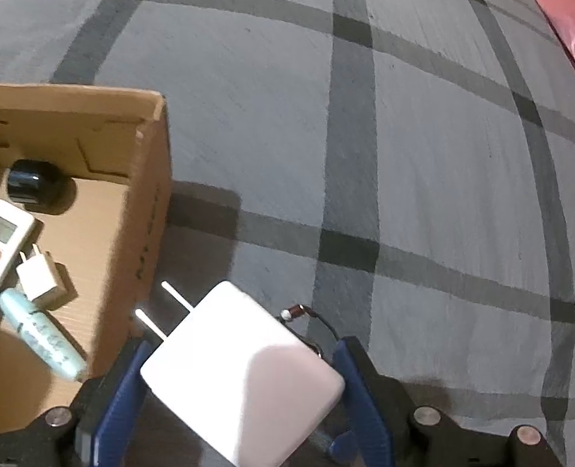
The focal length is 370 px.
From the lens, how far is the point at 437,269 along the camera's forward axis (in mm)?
333

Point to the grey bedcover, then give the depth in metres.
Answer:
(370, 101), 0.389 metres

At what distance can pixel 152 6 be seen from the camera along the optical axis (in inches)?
14.92

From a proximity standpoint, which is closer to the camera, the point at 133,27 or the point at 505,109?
the point at 133,27

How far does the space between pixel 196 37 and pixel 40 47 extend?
0.621 feet

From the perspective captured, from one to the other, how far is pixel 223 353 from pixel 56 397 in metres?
0.21

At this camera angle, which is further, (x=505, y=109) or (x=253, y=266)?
(x=505, y=109)

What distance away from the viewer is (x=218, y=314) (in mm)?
104

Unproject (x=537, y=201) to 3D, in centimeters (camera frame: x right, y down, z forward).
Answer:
(32.8, -4.4, 40.1)

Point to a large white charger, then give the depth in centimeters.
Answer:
(243,378), 9.8 centimeters

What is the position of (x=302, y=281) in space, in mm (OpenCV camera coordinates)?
(13, 39, 301)

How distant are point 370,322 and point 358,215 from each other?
97 millimetres

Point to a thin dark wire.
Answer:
[302, 311]

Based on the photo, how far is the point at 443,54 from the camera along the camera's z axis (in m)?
0.46

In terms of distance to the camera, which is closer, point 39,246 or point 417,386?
point 39,246

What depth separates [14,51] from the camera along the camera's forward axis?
31.1cm

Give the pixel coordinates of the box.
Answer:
[147,204]

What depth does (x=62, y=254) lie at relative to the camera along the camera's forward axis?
258 mm

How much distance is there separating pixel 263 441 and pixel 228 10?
0.46 metres

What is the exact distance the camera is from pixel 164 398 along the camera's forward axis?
0.09 m

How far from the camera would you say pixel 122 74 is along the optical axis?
13.02 inches
